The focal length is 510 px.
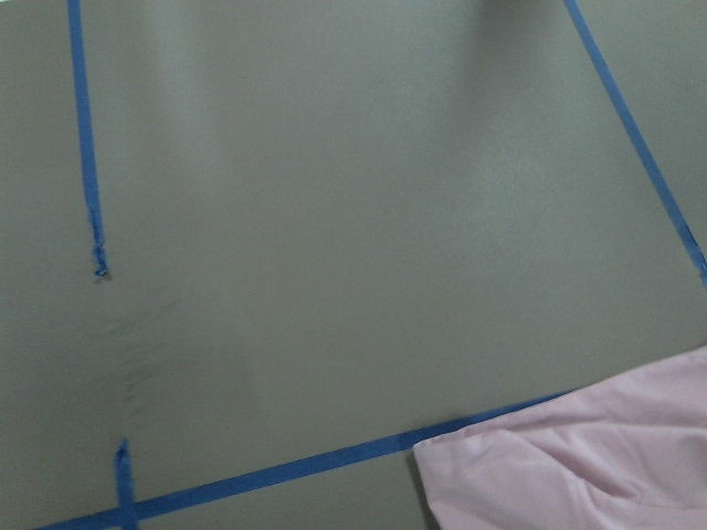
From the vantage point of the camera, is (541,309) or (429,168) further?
(429,168)

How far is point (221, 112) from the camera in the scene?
0.38 metres

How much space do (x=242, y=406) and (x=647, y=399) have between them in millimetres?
252

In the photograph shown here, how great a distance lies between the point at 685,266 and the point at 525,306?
0.387 feet

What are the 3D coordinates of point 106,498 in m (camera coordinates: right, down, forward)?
(-0.143, 0.134, 0.297)

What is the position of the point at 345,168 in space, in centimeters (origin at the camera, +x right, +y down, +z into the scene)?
(-0.6, -7.2, 37.0)

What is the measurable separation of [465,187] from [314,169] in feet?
0.36

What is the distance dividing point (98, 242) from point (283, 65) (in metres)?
0.19

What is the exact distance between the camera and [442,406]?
31.7cm

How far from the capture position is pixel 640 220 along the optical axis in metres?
0.36

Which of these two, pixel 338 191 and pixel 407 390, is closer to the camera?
pixel 407 390

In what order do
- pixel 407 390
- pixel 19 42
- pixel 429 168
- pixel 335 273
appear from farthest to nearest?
pixel 19 42 → pixel 429 168 → pixel 335 273 → pixel 407 390

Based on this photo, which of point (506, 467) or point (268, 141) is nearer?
point (506, 467)

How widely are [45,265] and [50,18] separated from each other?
211mm

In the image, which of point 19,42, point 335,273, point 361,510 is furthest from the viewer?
point 19,42

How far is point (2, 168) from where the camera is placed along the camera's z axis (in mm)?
363

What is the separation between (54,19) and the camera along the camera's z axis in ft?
1.33

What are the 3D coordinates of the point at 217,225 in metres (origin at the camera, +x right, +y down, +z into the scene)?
(-0.094, -0.029, 0.353)

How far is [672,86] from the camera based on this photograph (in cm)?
40.1

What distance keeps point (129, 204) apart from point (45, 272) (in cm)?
6.9

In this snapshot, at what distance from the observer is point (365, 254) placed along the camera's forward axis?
34.9 centimetres

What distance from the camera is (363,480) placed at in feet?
0.99

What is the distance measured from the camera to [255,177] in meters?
0.37
